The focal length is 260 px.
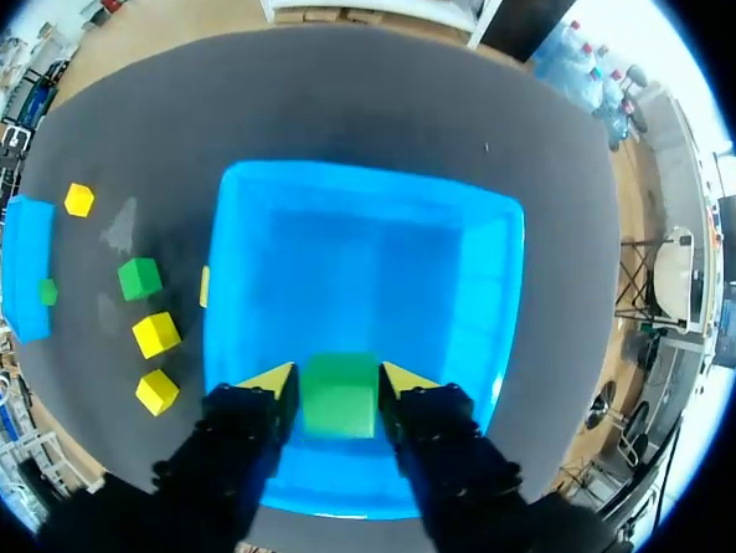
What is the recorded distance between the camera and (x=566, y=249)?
0.208 metres

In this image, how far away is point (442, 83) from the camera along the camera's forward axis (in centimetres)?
19.7

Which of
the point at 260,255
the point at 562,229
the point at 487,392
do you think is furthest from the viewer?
the point at 562,229

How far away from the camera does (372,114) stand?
19.4cm

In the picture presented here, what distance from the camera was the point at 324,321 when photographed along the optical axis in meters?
0.190

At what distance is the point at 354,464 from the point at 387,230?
197mm

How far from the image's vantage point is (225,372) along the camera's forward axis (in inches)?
5.38

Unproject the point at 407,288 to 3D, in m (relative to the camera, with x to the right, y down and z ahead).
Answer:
(0.029, 0.009, 0.192)

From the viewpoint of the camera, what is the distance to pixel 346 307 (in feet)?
0.626

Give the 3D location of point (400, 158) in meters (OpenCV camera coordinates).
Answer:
(0.027, -0.095, 0.197)

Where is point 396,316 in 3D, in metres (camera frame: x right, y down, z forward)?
(0.021, 0.029, 0.192)

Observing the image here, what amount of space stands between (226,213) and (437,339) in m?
0.168

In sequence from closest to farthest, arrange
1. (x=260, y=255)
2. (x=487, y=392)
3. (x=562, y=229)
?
(x=487, y=392), (x=260, y=255), (x=562, y=229)

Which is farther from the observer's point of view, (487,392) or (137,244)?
(137,244)

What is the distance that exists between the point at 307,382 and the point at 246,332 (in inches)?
3.69

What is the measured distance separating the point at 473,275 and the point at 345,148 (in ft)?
0.454

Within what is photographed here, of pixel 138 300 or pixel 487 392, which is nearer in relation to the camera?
pixel 487 392

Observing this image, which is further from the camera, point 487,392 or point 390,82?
point 390,82

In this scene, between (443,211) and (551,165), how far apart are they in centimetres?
17.4

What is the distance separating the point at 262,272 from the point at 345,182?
0.332 ft

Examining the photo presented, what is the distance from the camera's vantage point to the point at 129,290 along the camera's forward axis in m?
0.157

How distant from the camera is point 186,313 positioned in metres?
0.190

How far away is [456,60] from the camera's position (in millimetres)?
196
